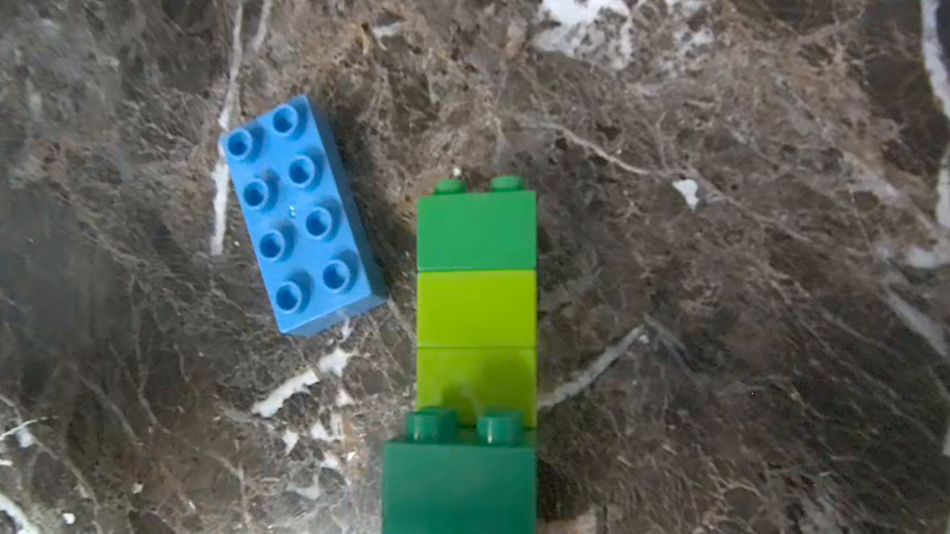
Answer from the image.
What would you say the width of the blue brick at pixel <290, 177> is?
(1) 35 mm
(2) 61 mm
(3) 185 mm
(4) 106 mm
(1) 35 mm
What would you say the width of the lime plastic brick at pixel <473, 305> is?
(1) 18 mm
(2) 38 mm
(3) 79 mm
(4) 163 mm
(1) 18 mm
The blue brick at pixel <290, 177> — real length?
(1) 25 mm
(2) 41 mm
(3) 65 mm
(3) 65 mm
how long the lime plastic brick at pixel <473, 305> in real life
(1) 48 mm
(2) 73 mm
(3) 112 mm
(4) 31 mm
(4) 31 mm
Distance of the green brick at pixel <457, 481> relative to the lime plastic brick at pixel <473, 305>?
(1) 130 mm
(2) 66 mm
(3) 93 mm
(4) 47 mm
(4) 47 mm
